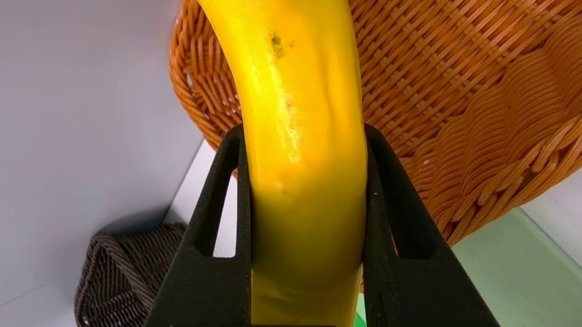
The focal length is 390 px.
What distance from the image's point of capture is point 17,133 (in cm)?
23.8

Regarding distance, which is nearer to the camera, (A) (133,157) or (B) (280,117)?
(B) (280,117)

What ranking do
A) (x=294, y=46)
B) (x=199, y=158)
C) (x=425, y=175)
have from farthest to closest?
(x=199, y=158) > (x=425, y=175) > (x=294, y=46)

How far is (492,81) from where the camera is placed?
21.6cm

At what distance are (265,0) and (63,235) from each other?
39.4cm

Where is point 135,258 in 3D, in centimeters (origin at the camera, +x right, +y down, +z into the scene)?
(-16.4, 10.0, 40.3)

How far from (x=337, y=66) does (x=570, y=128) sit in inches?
3.96

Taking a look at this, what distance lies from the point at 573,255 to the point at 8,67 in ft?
1.066

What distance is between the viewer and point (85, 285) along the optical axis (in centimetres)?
49.1

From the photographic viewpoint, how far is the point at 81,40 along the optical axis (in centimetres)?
21.6

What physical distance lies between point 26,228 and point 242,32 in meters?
0.344

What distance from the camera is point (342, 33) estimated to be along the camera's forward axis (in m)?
0.083

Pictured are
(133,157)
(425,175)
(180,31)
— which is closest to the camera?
(425,175)

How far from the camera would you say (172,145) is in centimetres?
38.2

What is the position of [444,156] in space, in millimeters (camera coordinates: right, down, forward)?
(81, -4, 215)

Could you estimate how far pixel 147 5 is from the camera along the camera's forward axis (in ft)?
0.749

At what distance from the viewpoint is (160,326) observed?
0.067 metres

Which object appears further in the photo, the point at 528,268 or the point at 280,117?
the point at 528,268

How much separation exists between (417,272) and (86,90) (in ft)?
0.802

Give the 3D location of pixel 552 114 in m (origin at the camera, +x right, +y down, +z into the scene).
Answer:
(0.099, -0.019, 0.154)

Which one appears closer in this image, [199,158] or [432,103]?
[432,103]

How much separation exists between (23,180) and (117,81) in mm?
105

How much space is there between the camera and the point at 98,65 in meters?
0.239
